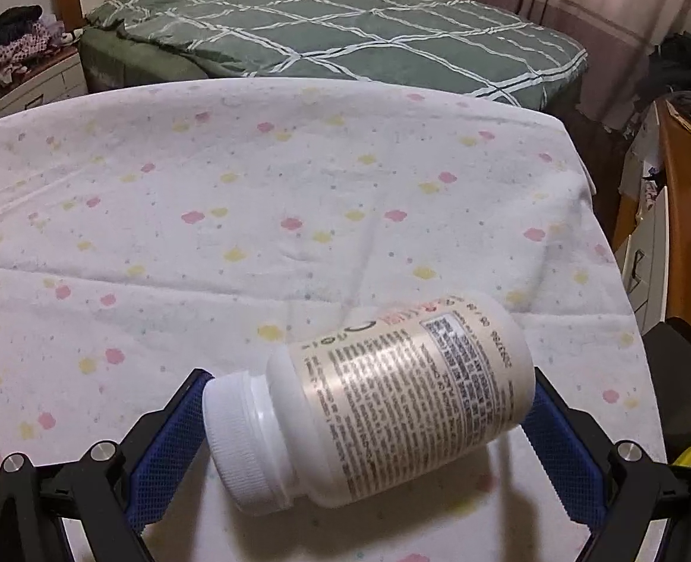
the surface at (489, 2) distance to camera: 1.998 m.
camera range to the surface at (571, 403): 0.123 m.
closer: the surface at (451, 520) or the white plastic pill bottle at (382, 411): The white plastic pill bottle at (382, 411).
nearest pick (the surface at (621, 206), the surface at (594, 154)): The surface at (621, 206).
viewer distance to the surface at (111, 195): 0.172 m.
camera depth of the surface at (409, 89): 0.205 m.
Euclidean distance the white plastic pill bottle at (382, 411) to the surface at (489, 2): 3.056 m.
